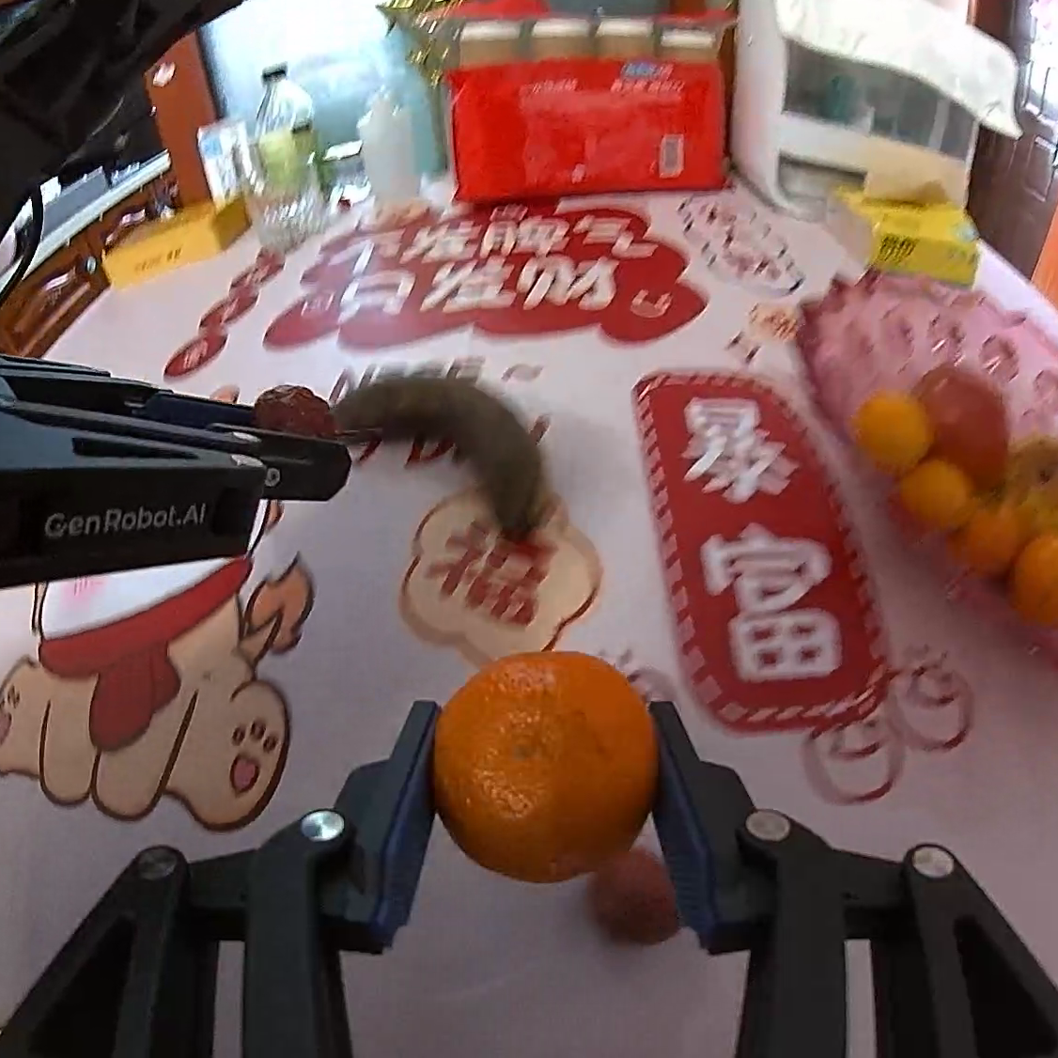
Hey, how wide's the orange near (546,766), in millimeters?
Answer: 41 millimeters
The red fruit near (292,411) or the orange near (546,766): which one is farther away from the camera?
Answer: the red fruit
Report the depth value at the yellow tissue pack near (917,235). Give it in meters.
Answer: 0.367 meters
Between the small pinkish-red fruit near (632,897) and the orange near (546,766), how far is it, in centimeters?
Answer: 8.1 centimeters
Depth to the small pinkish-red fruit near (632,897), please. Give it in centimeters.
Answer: 14.0 centimeters
